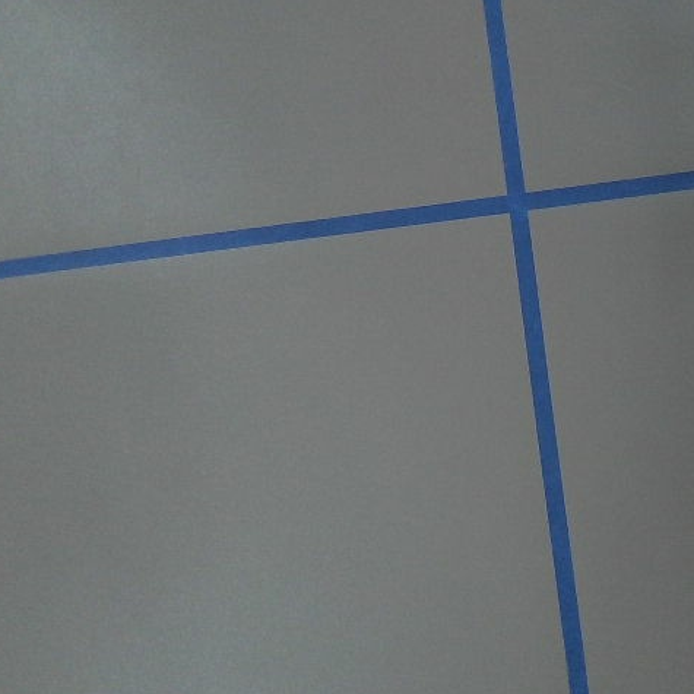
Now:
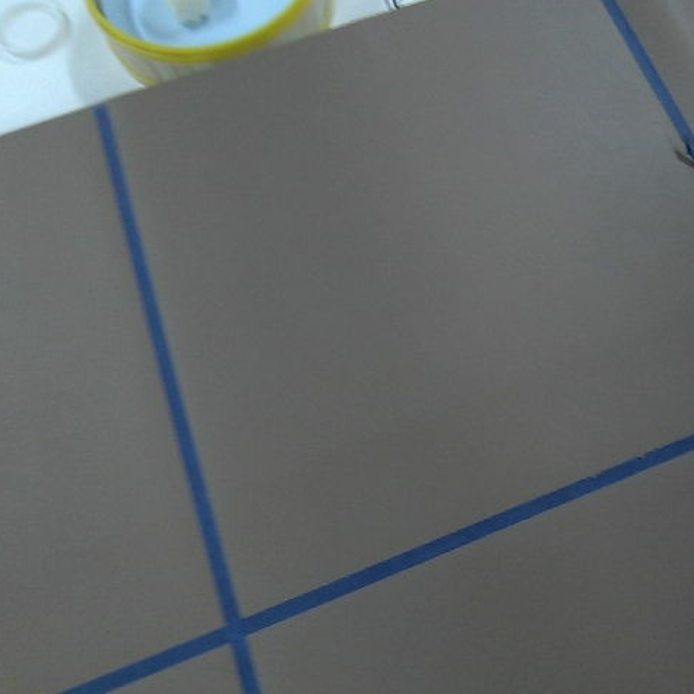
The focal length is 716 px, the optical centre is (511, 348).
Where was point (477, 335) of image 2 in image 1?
out of view
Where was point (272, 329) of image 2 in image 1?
out of view
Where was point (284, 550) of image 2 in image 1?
[535, 123]
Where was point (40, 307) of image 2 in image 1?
out of view
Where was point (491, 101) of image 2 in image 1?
out of view
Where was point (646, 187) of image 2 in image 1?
out of view
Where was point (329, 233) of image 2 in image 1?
out of view
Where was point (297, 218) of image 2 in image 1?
out of view
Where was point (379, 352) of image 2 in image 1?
out of view
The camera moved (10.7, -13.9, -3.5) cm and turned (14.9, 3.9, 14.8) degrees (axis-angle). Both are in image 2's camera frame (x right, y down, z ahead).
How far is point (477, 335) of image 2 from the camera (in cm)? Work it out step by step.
In image 1: out of view, so can't triangulate
Estimated depth: about 48.1 cm
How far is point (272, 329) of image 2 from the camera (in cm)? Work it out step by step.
In image 1: out of view, so can't triangulate
Estimated depth: about 48.2 cm
